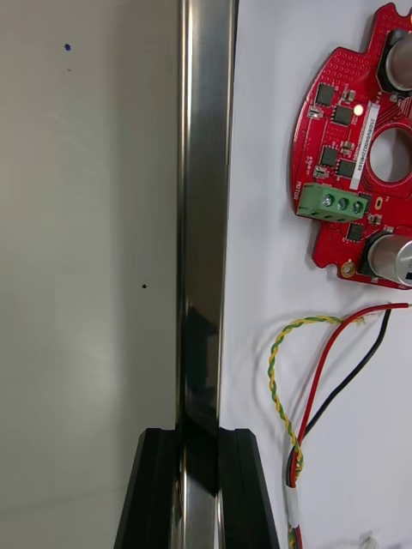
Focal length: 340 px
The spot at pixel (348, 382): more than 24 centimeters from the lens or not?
Nope
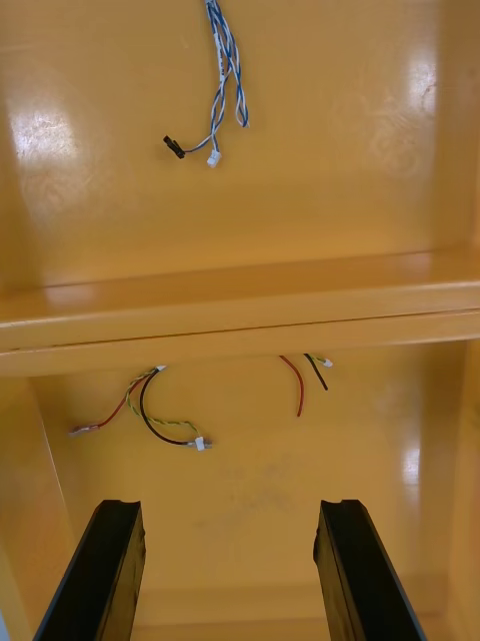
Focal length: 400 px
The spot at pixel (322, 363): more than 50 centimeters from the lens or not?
Nope
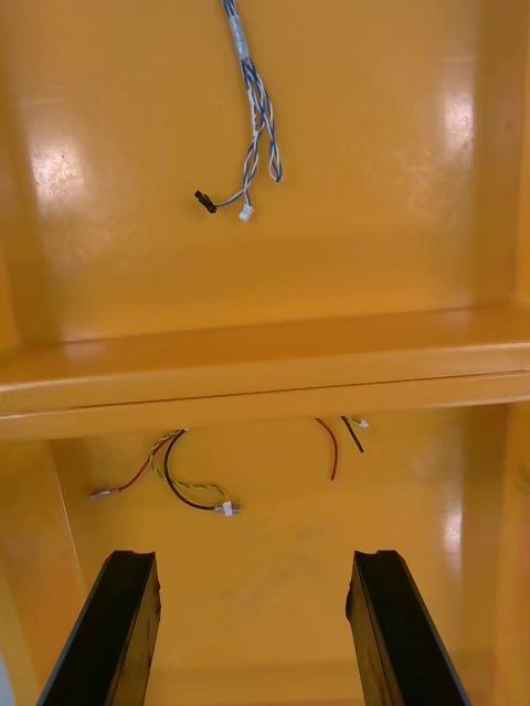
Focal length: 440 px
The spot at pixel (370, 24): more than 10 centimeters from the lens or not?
Yep
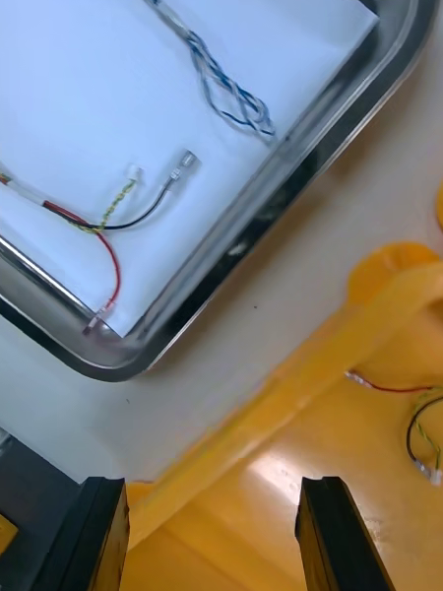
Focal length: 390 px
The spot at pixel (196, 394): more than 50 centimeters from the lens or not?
Nope
